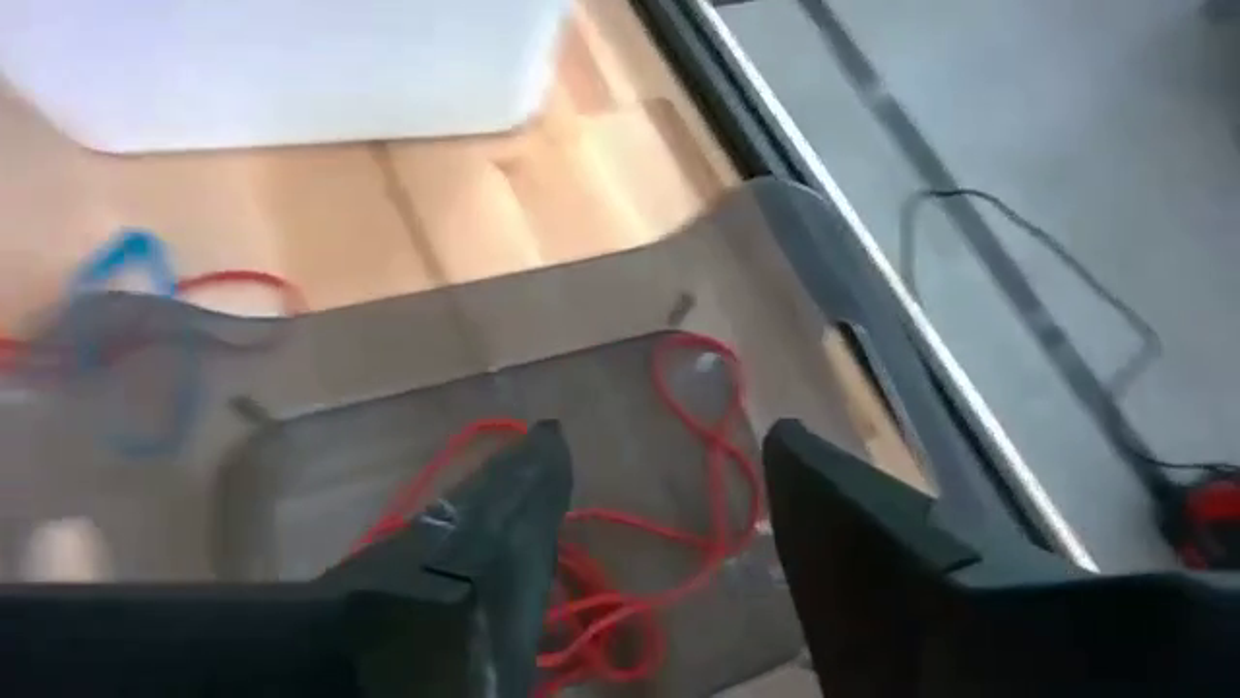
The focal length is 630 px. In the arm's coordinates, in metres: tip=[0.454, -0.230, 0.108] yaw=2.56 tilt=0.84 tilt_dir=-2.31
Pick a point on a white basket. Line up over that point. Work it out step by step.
White basket: pixel (148, 74)
Where the gripper would land: (598, 547)
Error right in the image ≈ -0.151 m
Error up in the image ≈ 0.131 m
Image right, in the arm's axes = (cos(yaw), sin(yaw)) = (cos(2.56), sin(2.56)) = (-0.836, 0.549)
Image up, in the arm's axes = (-sin(yaw), cos(yaw)) = (-0.549, -0.836)
Move = error right * image right + error up * image up = -0.151 * (-0.836, 0.549) + 0.131 * (-0.549, -0.836) = (0.054, -0.192) m
Goal = tip + move = (0.454, -0.230) + (0.054, -0.192) = (0.508, -0.422) m
Length of the move = sqrt(0.054^2 + (-0.192)^2) = 0.199 m
Already lined up (within 0.02 m)? 0.199 >= 0.02, so no
